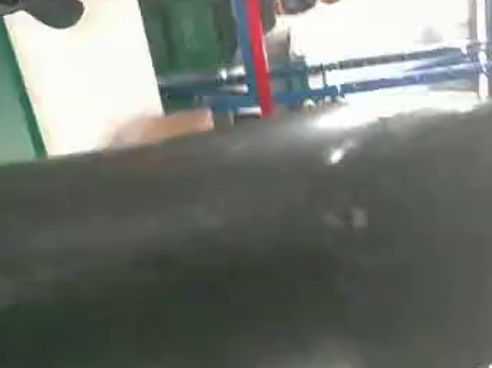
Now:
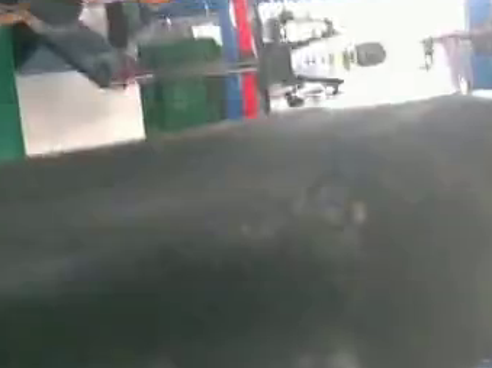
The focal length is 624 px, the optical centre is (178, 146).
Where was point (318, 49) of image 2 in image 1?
out of view
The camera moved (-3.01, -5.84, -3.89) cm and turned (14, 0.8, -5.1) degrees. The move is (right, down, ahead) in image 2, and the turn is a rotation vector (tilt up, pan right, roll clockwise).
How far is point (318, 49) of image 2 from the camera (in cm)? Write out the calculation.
In image 1: out of view, so can't triangulate
Depth by eye: about 462.2 cm
